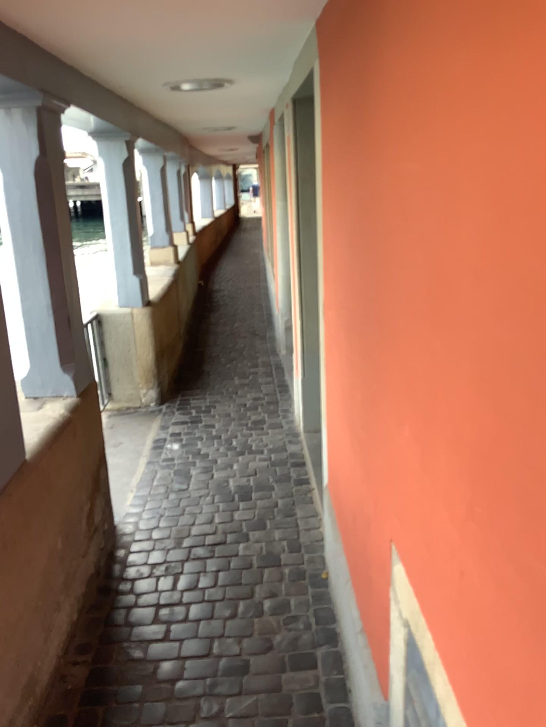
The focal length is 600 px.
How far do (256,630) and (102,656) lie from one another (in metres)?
0.54

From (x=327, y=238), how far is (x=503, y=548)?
1447mm

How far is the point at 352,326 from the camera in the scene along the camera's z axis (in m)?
1.58

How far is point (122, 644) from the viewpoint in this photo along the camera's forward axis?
212 centimetres

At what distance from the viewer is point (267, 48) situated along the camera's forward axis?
221cm

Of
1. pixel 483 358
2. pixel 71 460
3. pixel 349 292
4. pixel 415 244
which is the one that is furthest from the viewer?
pixel 71 460

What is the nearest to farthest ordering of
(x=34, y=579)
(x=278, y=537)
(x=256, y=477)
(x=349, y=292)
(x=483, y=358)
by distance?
(x=483, y=358), (x=349, y=292), (x=34, y=579), (x=278, y=537), (x=256, y=477)

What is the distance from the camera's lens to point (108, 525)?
2857 mm

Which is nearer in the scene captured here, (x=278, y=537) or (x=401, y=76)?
(x=401, y=76)

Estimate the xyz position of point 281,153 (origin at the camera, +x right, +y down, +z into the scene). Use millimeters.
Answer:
(56, -1164, 3432)

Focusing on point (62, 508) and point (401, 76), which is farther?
point (62, 508)

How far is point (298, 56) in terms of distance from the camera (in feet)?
7.91

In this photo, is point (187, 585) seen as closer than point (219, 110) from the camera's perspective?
Yes

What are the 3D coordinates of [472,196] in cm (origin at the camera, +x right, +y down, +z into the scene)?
(23, -19, 70)

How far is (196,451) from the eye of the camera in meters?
3.68

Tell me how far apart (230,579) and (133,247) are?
2552 millimetres

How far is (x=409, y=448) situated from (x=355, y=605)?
70cm

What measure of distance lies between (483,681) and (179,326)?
4.40 metres

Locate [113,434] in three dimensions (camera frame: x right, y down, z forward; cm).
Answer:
(-106, 53, 402)

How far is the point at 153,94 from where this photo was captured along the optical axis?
3033 mm

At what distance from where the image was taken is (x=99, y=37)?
185 cm

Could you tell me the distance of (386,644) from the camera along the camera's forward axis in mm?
1391

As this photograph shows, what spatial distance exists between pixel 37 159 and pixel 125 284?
1.97 m
